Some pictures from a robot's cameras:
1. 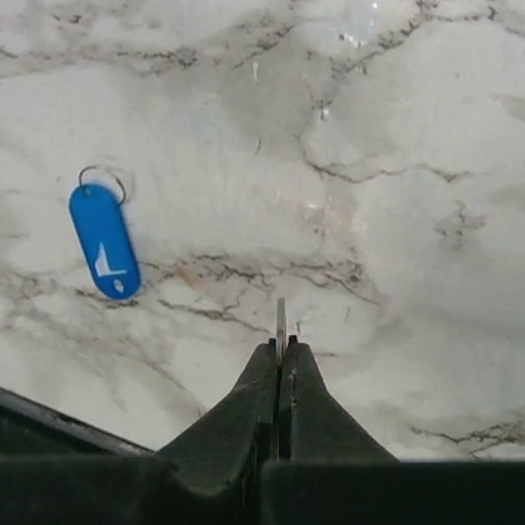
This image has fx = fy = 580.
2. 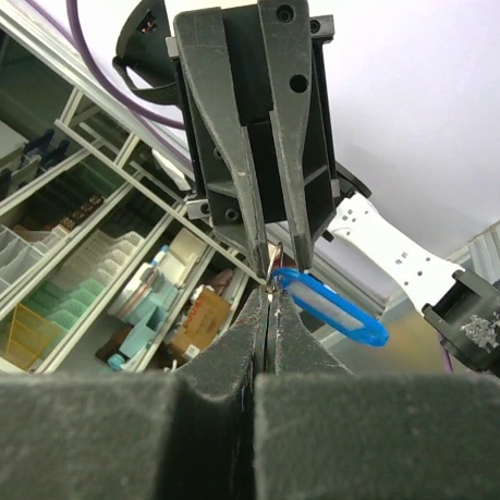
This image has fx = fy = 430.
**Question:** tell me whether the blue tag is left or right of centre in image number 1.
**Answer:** left

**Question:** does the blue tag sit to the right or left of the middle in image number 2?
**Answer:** right

